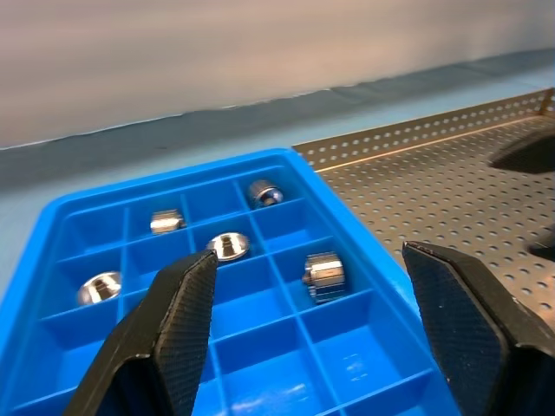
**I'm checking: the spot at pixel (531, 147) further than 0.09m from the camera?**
yes

